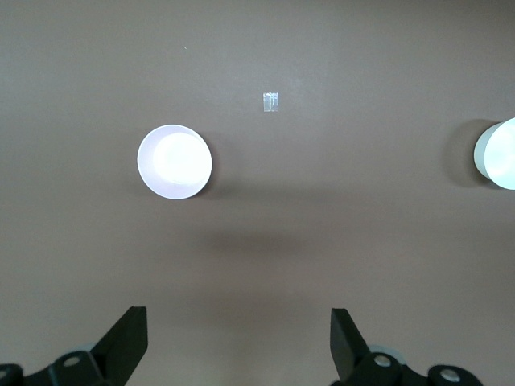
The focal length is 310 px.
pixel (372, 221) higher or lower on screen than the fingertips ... higher
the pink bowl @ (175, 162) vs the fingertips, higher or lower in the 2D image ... higher
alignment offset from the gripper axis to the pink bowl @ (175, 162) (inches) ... 5.5 to the left, 3.5 up
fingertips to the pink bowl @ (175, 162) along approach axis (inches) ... 15.3
